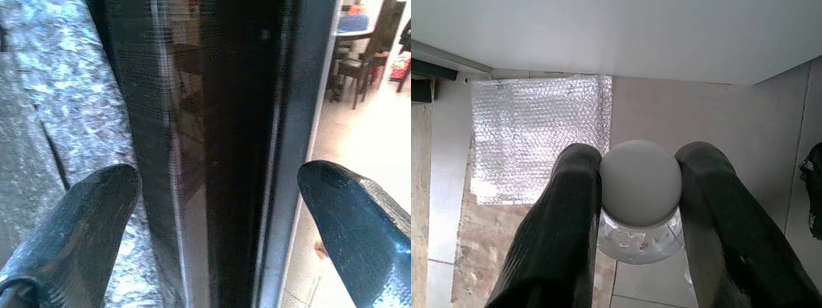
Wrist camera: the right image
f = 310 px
Say which is nearer to the lens: the spot at pixel (607,304) or the spot at pixel (686,53). Answer: The spot at pixel (686,53)
quick q: the spot at pixel (598,289) under 57 inches from the cam? Answer: Yes
Please give distance of the spot at pixel (686,53) from the spot at pixel (483,294). In inches, please. Round it. Answer: 29 inches
distance from the spot at pixel (607,304) to the spot at pixel (723,134) in inches? Round it. Answer: 18 inches
Depth of the spot at pixel (723,134) from the viewer in inches? Round it. Answer: 25 inches
Where along the depth axis is the spot at pixel (483,294), counting from the camera in inches? Round it. Answer: 30 inches
From the viewpoint of this shot, is the spot at pixel (607,275) under 12 inches away? Answer: No
Along the viewing direction, how far away is the spot at pixel (541,134) in inches? Round it. Answer: 26 inches
